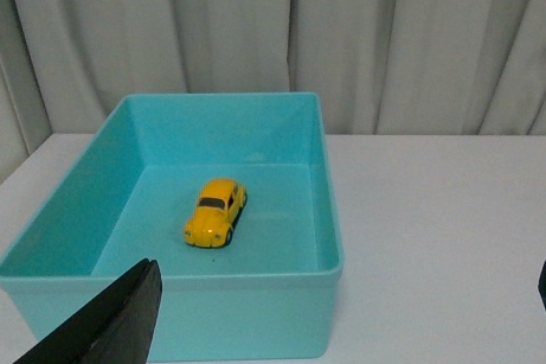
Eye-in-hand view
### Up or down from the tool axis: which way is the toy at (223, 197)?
Down.

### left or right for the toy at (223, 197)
Left.

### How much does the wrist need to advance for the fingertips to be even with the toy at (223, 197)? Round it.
13 inches.

